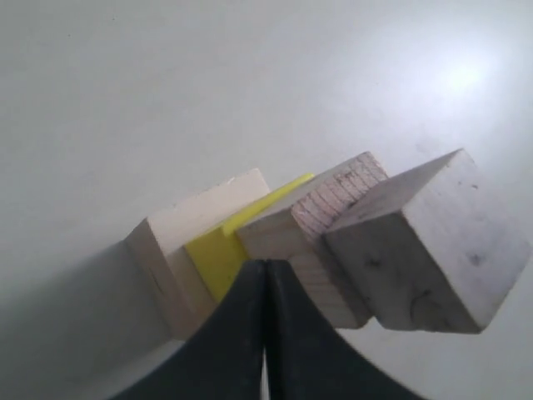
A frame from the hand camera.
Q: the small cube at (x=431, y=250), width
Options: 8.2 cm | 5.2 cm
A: 5.2 cm
